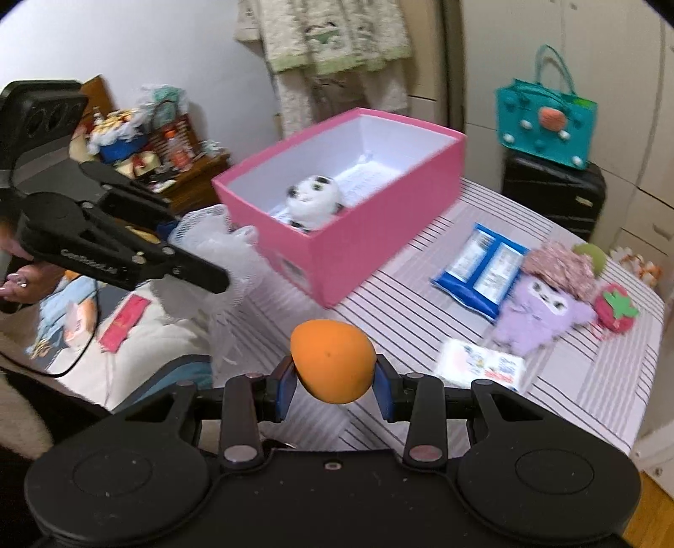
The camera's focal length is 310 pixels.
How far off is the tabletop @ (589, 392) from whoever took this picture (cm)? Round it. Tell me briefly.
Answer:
23 cm or so.
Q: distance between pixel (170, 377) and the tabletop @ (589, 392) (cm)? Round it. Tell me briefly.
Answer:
Roughly 70 cm in a straight line.
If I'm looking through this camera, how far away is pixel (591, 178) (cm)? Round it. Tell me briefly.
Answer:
Looks like 65 cm.
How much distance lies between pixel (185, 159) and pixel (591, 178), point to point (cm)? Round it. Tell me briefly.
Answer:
I get 140 cm.
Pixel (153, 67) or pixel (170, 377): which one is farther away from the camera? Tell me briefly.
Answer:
My answer is pixel (153, 67).
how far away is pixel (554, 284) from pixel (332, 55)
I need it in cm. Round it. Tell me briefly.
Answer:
Close to 98 cm.
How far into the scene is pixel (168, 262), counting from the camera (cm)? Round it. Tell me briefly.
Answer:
About 16 cm from the camera.
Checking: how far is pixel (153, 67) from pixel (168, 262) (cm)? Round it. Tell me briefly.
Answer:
About 143 cm apart.
